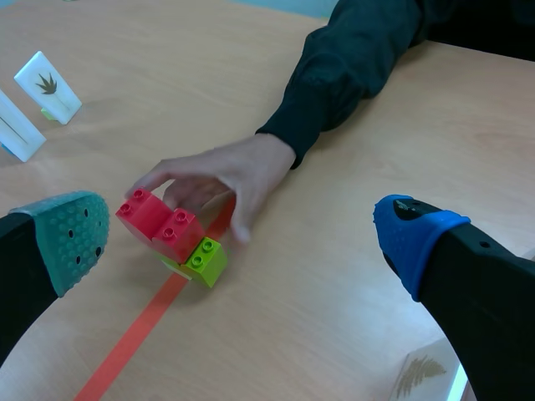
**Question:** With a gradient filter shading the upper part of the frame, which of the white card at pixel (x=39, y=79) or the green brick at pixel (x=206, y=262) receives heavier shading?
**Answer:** the white card

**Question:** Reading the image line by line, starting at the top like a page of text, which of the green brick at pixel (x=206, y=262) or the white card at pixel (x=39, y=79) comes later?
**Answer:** the green brick

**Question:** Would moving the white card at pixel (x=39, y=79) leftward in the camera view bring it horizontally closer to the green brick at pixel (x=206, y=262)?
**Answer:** no

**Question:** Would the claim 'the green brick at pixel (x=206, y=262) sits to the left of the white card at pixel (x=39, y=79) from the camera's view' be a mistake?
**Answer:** yes

